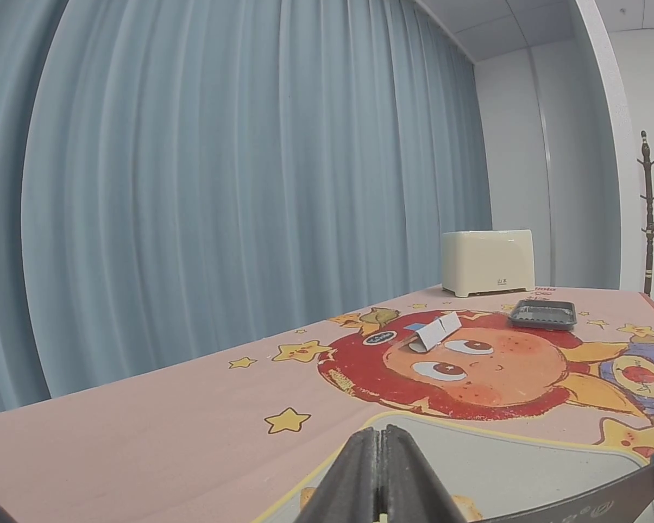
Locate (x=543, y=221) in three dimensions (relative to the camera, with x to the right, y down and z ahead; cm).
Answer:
(205.2, -42.9, 223.8)

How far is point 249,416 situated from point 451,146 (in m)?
2.320

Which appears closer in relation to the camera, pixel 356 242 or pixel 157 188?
pixel 157 188

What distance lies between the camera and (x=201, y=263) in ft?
2.799

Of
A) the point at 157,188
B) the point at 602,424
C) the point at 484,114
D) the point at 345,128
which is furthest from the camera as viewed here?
the point at 484,114

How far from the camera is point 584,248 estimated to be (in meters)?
1.950

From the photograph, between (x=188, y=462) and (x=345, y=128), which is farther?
(x=345, y=128)

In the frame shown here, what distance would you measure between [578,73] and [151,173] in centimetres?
334.2

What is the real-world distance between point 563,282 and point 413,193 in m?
1.863

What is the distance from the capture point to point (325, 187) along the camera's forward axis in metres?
1.148

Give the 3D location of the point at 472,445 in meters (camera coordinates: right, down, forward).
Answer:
(0.092, 0.120, 0.145)

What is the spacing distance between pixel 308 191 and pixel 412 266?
802mm

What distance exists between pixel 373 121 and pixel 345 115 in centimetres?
20.1

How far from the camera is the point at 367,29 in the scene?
4.492 feet

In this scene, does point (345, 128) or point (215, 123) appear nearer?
point (215, 123)

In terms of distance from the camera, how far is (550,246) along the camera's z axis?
2.206m

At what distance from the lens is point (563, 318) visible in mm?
328

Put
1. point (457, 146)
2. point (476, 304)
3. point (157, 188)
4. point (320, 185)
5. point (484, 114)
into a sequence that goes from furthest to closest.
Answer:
point (484, 114) → point (457, 146) → point (320, 185) → point (157, 188) → point (476, 304)

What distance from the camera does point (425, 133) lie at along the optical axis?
1743 millimetres

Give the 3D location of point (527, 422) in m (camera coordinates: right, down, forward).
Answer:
(0.145, 0.118, 0.155)

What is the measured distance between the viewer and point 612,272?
62.91 inches

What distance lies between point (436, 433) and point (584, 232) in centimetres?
288.6

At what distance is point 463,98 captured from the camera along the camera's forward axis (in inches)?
89.07
